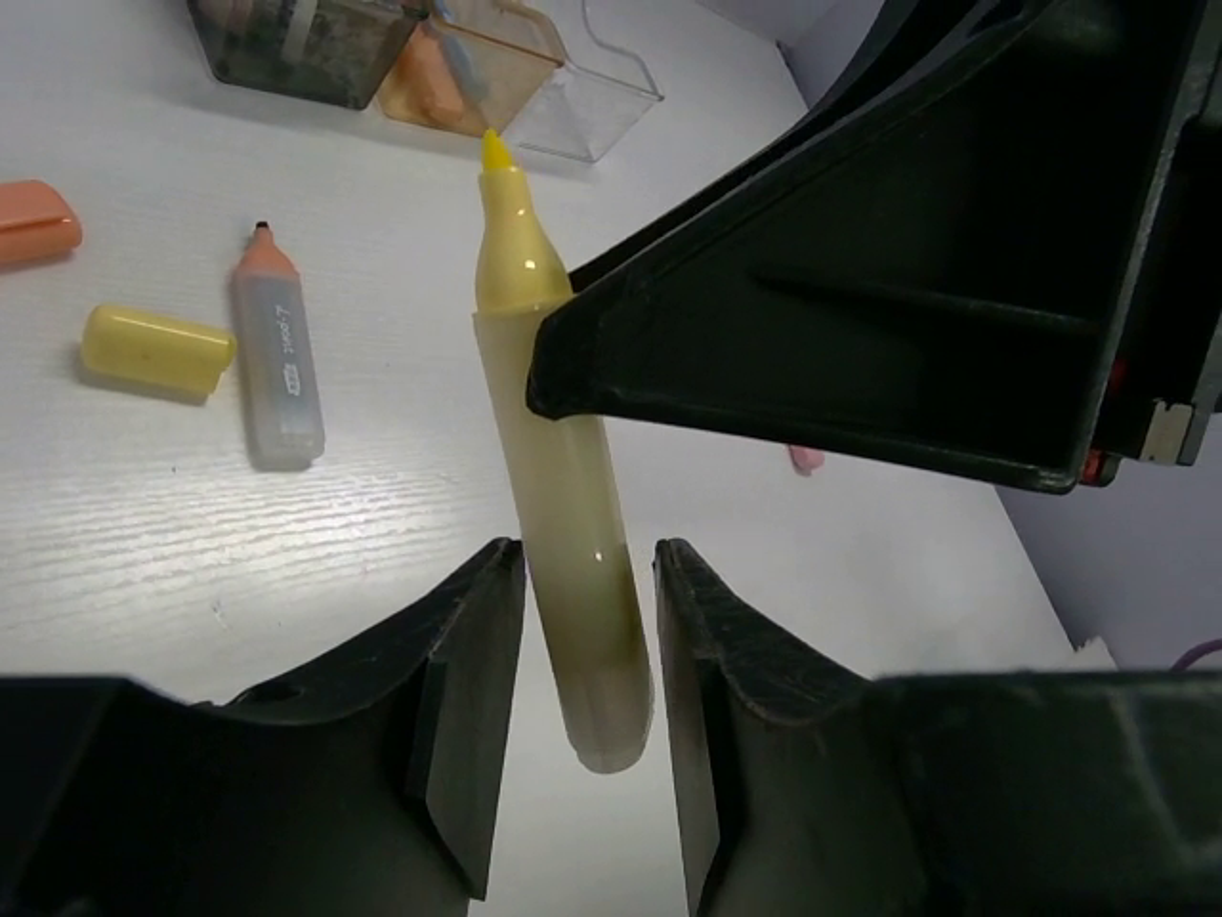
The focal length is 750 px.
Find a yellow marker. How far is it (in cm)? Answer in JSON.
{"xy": [562, 478], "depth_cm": 11.7}
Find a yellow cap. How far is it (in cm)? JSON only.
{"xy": [134, 344], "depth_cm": 23.8}
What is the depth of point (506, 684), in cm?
13.0
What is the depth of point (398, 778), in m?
0.07
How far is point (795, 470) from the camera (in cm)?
49.0
